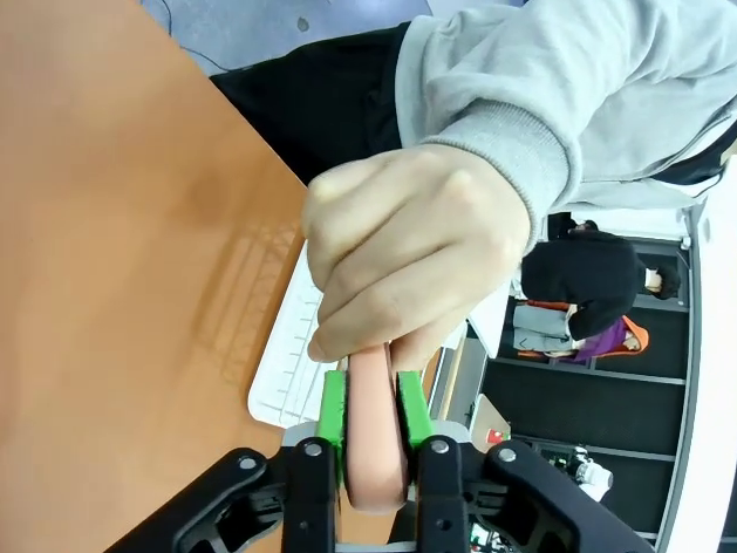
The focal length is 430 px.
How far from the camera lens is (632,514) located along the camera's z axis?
3439mm

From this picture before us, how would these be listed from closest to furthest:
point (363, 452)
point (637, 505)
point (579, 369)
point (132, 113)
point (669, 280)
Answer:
point (363, 452) < point (132, 113) < point (669, 280) < point (637, 505) < point (579, 369)

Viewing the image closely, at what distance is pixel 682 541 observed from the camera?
287.2 centimetres

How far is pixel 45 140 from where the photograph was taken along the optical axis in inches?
10.88

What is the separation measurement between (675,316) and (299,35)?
4984 millimetres

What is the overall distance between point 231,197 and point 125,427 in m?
0.286

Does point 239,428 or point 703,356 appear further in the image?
point 703,356

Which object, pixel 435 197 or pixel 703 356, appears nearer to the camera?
pixel 435 197

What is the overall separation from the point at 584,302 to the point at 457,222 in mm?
2273

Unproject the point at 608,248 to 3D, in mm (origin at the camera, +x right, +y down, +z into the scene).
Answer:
(1336, -157, 2106)

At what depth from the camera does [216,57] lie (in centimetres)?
136.4

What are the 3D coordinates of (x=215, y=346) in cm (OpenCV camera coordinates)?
(-18.1, 8.2, 47.4)

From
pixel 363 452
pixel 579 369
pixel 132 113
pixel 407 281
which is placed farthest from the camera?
pixel 579 369

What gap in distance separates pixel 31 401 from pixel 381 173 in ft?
1.154

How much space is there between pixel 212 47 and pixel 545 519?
1.664m

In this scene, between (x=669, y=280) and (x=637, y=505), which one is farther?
(x=637, y=505)

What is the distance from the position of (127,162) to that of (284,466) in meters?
0.369

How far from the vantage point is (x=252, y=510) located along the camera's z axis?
9.2cm

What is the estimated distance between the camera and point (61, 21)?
25.9 cm

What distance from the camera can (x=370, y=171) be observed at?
0.197 metres

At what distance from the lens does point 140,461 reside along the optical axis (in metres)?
0.378

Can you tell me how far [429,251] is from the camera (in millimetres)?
186

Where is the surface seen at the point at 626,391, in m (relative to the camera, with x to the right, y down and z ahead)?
(2.902, 1.289, 4.051)
